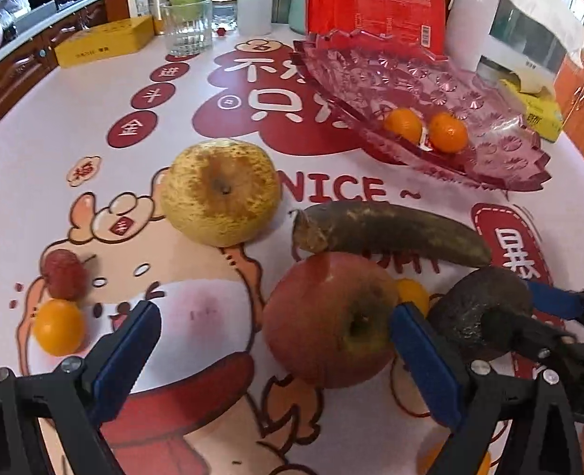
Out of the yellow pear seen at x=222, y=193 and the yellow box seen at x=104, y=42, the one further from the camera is the yellow box.
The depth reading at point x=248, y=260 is 181 mm.
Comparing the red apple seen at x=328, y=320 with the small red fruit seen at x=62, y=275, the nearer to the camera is the red apple.
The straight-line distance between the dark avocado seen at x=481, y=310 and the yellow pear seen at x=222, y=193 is 154 mm.
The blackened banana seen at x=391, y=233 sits 168 mm from the camera.
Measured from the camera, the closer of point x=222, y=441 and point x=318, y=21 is point x=222, y=441.
